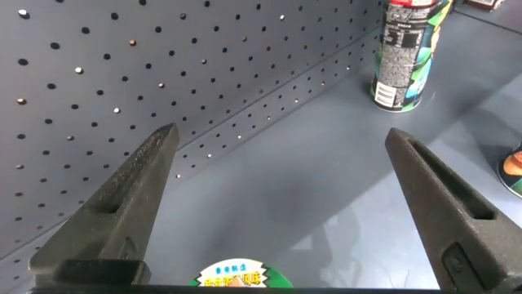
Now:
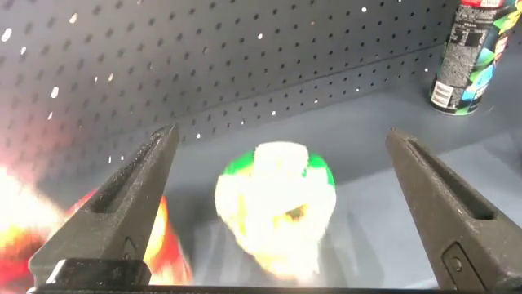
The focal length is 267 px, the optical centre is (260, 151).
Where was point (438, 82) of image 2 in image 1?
[379, 83]
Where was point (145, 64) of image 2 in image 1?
[16, 165]
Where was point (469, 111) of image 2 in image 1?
[414, 106]
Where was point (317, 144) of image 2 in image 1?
[269, 186]
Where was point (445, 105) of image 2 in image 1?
[391, 105]
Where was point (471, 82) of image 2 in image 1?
[413, 81]
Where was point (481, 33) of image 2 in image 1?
[417, 33]
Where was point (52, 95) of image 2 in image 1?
out of view
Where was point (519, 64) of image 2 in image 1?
[445, 34]
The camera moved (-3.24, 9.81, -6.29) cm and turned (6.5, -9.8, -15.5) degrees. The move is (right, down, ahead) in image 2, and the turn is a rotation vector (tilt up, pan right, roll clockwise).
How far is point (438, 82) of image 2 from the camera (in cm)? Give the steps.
Match in image 1: (379, 83)
Lens distortion: small
Corrected for the turn = (379, 83) rotated by (-6.5, 9.8, 15.5) degrees = (447, 152)
Parallax in y = 152 − 82 = 70 px
Pixels from centre = 152 − 151 = 1 px
Depth = (focal length × move down − pixels from centre × move ahead) / parallax = (267 × 9.81 − 1 × (-6.29)) / 70 = (2619.27 − (-6.29)) / 70 = 2625.56 / 70 = 37.5 cm
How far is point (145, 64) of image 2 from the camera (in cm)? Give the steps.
Match in image 1: (16, 165)
Lens distortion: small
Corrected for the turn = (16, 165) rotated by (-6.5, 9.8, 15.5) degrees = (89, 139)
Parallax in y = 139 − 64 = 75 px
Pixels from centre = 139 − 151 = -12 px
Depth = (focal length × move down − pixels from centre × move ahead) / parallax = (267 × 9.81 − (-12) × (-6.29)) / 75 = (2619.27 − 75.48) / 75 = 2543.79 / 75 = 33.9 cm
